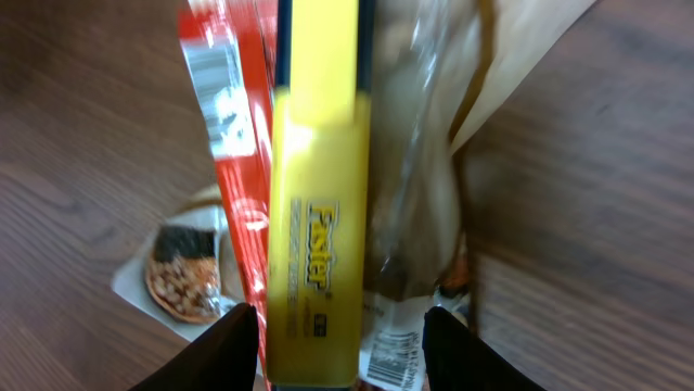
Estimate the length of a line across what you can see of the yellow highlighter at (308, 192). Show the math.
True size ≈ 2.4 cm
Edges: (271, 191), (366, 194)
Apparent size = √((366 - 271)² + (194 - 191)²) = 95 px
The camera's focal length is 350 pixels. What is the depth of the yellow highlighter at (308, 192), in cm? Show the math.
Depth = focal length × true size / apparent size = 350 × 2.4 / 95 = 8.8 cm
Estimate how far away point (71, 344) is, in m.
0.239
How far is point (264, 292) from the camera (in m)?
0.105
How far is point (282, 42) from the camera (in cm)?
8.4
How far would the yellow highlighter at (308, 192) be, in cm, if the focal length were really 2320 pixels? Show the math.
Depth = focal length × true size / apparent size = 2320 × 2.4 / 95 = 58.6 cm
